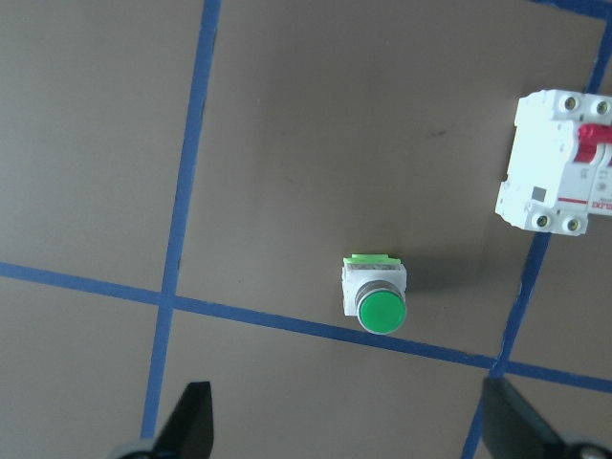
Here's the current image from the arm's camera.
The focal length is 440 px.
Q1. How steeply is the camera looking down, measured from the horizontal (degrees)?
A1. 77°

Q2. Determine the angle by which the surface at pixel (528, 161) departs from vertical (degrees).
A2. 2°

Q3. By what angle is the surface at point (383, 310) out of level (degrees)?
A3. 1°

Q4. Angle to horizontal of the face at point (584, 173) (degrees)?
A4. 6°

